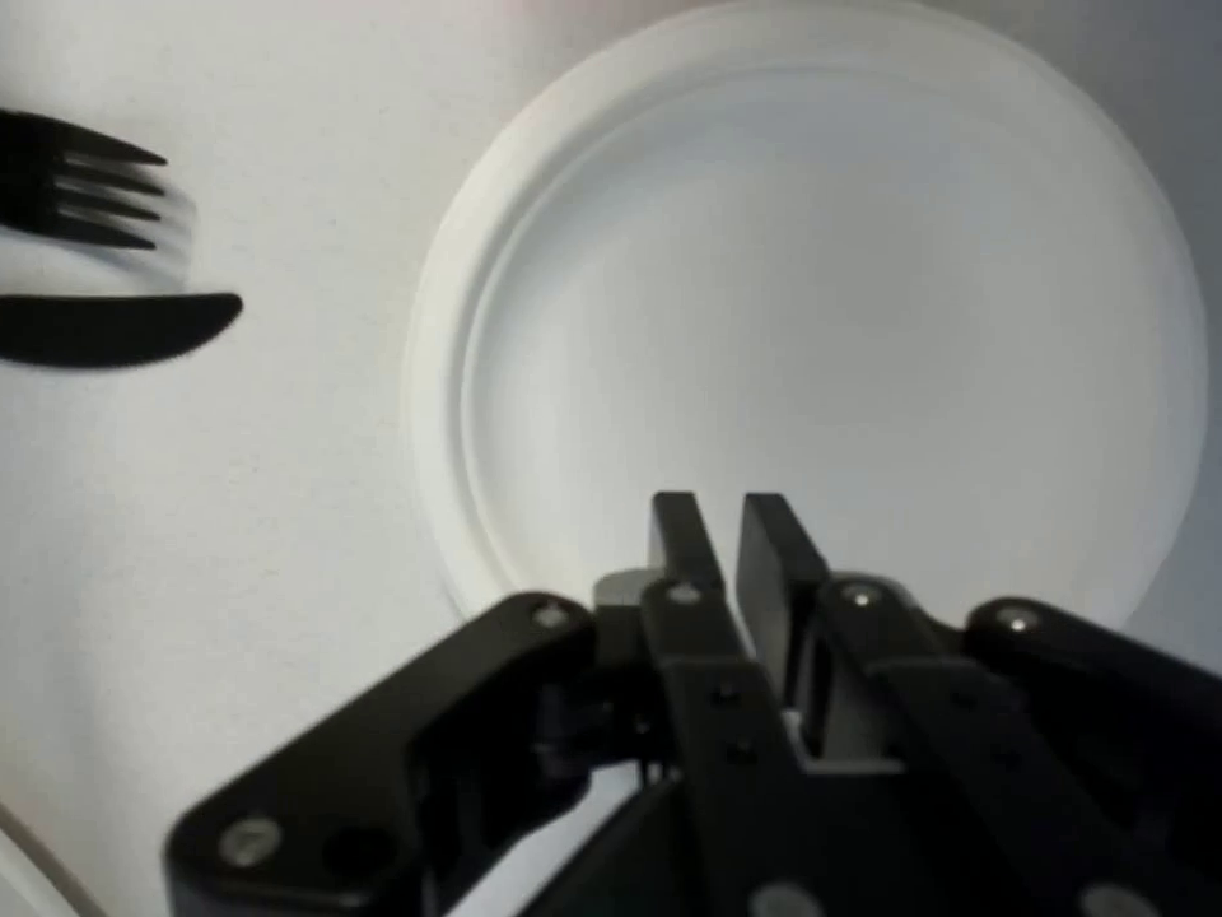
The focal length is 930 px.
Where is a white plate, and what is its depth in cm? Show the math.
Pixel: (811, 282)
Opposite edges: (416, 303), (1202, 319)
Span in the image = √((1202 − 416)² + (319 − 303)²) = 786 px
Real span ≈ 14.7 cm
Distance = focal length × real span / span in the image = 930 × 14.7 / 786 = 17.4 cm
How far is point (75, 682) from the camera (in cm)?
21.6
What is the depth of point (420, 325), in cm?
18.3
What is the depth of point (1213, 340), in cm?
18.3
